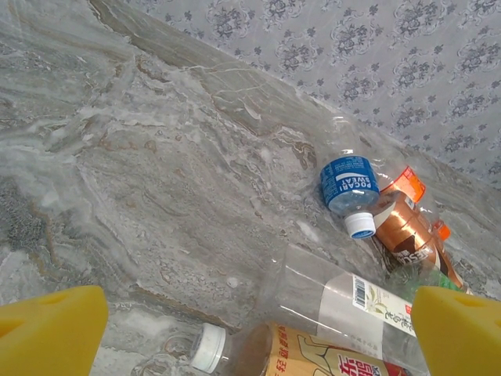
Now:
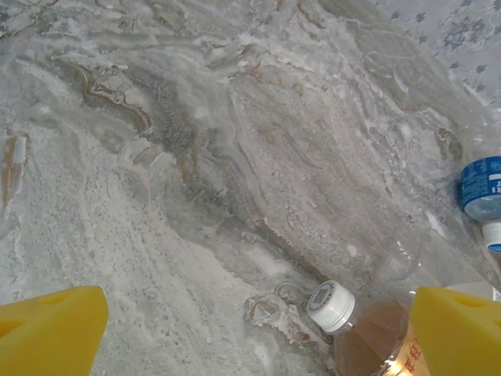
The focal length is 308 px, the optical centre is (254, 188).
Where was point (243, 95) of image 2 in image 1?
[94, 168]
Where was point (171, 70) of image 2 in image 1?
[6, 165]
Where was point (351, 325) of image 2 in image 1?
[227, 358]
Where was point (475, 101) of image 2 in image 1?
[323, 109]
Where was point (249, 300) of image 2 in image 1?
[135, 368]
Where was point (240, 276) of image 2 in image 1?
[121, 348]
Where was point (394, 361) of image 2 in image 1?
out of view
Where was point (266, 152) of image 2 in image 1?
[128, 216]
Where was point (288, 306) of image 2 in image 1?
[178, 359]
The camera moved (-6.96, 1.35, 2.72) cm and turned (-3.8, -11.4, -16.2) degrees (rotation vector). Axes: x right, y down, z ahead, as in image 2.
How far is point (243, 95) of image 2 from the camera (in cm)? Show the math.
Same point in image 1: (94, 168)
Lens distortion: small
Without the rotation = (94, 168) rotated by (3.8, 11.4, 16.2) degrees = (177, 117)
Parallax in x = 177 − 243 = -66 px
Pixels from centre = 177 − 254 = -77 px
Depth = (focal length × move right − pixels from centre × move ahead) / parallax = (308 × (-6.96) − (-77) × 2.72) / (-66) = (-2143.68 − (-209.44)) / (-66) = -1934.24 / (-66) = 29.3 cm
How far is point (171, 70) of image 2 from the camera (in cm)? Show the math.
Same point in image 1: (6, 165)
Lens distortion: small
Without the rotation = (6, 165) rotated by (3.8, 11.4, 16.2) degrees = (107, 95)
Parallax in x = 107 − 171 = -64 px
Pixels from centre = 107 − 254 = -147 px
Depth = (focal length × move right − pixels from centre × move ahead) / parallax = (308 × (-6.96) − (-147) × 2.72) / (-64) = (-2143.68 − (-399.84)) / (-64) = -1743.84 / (-64) = 27.2 cm
